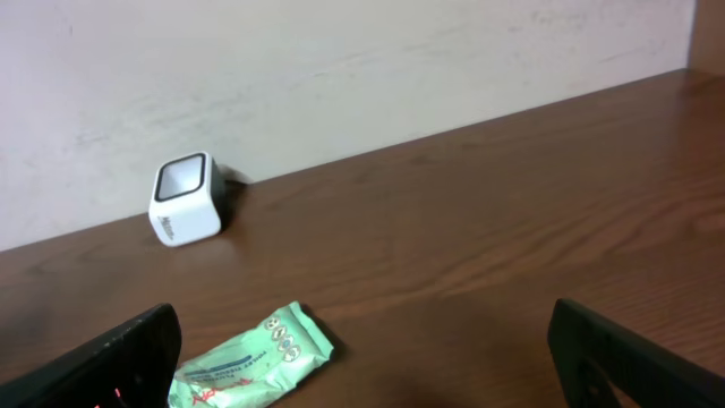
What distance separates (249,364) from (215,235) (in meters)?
0.27

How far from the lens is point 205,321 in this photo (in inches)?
14.44

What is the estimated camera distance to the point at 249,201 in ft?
1.88

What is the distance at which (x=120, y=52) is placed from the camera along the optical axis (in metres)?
0.51

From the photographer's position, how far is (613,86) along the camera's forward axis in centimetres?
57.2

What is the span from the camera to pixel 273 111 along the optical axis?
1.838 ft

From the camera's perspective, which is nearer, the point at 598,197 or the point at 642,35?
the point at 598,197

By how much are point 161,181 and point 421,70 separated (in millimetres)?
408

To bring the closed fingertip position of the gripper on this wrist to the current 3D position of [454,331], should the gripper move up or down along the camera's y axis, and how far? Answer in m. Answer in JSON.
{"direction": "down", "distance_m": 0.064}

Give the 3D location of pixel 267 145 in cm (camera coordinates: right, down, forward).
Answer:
(-14.6, -9.1, 58.7)

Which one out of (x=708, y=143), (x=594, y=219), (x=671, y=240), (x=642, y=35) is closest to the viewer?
(x=671, y=240)

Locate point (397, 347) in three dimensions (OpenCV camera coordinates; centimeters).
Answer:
(2.9, 11.2, 28.3)

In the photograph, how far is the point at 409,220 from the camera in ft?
1.37

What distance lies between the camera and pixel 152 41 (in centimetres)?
50.2

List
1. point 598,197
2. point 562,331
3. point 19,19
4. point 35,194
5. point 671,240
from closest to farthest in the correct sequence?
1. point 562,331
2. point 671,240
3. point 598,197
4. point 19,19
5. point 35,194

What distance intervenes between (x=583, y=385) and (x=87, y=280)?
59.7cm

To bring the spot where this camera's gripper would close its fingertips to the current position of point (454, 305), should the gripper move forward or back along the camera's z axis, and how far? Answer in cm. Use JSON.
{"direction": "forward", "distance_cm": 20.7}

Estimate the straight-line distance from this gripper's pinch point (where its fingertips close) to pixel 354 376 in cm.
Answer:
20.0

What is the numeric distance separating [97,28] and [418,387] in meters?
0.59

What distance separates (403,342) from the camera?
28.5 centimetres

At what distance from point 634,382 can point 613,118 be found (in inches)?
21.00

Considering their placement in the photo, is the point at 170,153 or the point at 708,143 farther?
the point at 170,153

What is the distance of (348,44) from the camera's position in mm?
518

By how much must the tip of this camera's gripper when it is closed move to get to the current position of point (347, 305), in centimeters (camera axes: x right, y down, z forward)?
(-1.1, 5.8, 23.9)

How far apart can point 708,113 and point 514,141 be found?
21.8 centimetres

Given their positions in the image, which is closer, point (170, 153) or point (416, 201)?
point (416, 201)

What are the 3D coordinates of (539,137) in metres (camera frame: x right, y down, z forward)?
(0.246, -0.088, 0.498)
